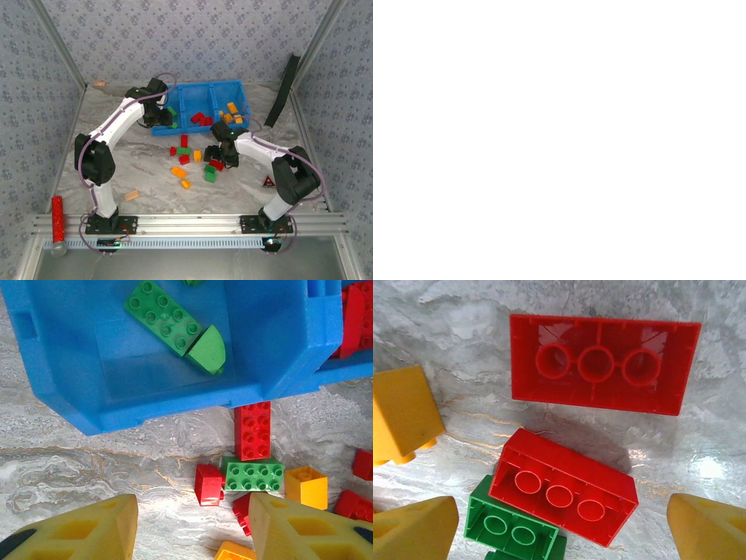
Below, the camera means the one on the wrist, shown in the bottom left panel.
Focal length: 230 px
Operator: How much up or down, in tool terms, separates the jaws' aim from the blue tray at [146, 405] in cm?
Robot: up 0.8
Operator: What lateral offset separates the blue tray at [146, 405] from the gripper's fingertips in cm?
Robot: left 3.5
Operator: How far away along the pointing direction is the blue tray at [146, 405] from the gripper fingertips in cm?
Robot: 9.0
